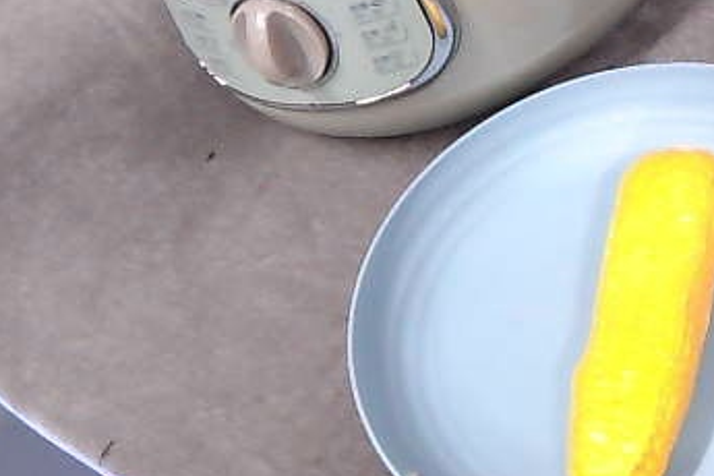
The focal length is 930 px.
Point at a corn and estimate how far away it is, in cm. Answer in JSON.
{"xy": [677, 207], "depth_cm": 30.6}
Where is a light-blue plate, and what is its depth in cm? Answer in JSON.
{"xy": [470, 307], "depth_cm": 36.1}
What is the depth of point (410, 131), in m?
0.394
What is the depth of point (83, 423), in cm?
40.9
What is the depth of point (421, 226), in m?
0.374
